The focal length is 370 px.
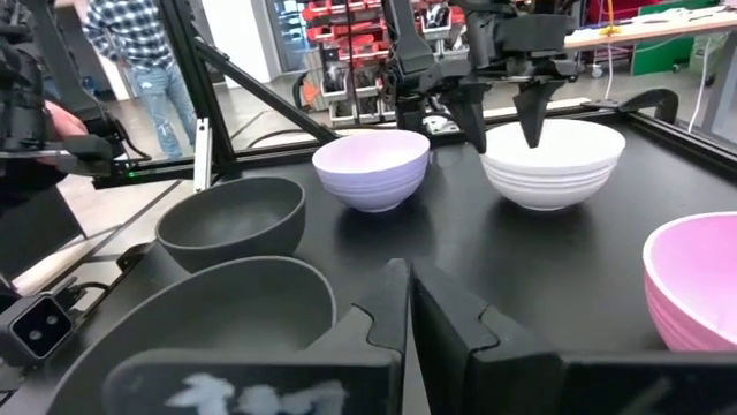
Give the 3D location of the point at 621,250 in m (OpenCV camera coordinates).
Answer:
(0.237, 0.040, 0.349)

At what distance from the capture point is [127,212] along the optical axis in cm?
266.5

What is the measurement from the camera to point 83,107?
0.653 m

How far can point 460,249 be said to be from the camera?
0.389 m

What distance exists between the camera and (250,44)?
4.512 m

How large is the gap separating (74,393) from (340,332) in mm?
216

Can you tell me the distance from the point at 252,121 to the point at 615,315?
343.8 cm

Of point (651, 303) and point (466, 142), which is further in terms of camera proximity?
point (466, 142)

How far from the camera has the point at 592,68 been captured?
3458 mm

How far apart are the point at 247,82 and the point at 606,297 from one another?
607 millimetres

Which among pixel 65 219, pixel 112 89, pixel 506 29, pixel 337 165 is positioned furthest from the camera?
pixel 112 89

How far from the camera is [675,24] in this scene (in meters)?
1.965

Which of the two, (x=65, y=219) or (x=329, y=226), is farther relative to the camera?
(x=65, y=219)

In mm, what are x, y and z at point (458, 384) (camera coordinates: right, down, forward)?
(15, 31, 65)

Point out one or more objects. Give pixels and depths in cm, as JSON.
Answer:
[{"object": "table", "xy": [484, 254], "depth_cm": 37.6}]

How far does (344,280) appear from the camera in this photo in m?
0.371

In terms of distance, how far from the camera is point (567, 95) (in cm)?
320.5

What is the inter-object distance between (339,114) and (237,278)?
210.4cm
